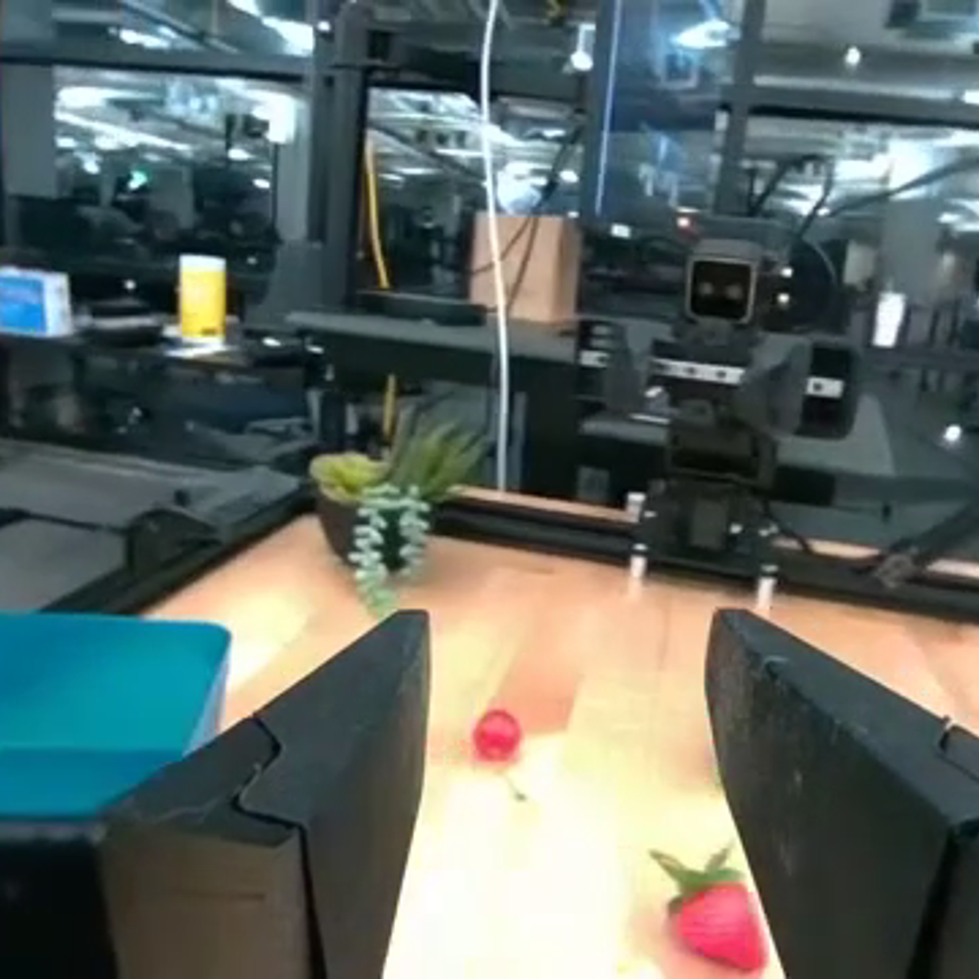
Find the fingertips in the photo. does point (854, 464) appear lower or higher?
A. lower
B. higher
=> B
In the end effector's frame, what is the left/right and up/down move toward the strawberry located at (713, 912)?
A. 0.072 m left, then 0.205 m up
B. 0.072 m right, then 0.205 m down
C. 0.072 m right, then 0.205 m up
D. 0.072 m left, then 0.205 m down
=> B
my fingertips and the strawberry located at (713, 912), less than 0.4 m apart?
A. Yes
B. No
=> A
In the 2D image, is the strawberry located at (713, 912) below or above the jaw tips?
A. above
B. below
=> B
